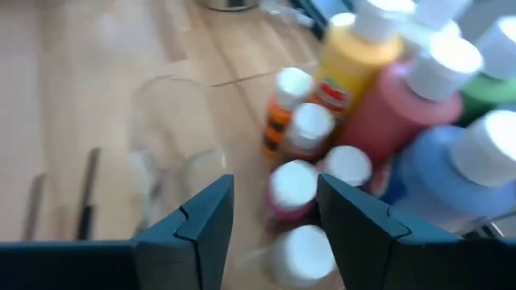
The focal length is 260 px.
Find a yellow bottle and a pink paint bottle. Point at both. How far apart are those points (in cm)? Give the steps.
Yellow bottle: at (363, 47), depth ~ 16.2 cm
Pink paint bottle: at (411, 103), depth ~ 14.3 cm
Offset across the image ~ 4.2 cm
Depth offset = 16.2 - 14.3 = 1.9 cm
Total distance = sqrt(offset across the image**2 + depth offset**2) = sqrt(4.2**2 + 1.9**2) = 4.6 cm
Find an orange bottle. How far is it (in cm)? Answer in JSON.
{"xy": [294, 83], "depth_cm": 19.5}
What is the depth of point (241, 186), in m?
0.258
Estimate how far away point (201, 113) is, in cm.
29.7
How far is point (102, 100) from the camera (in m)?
0.296
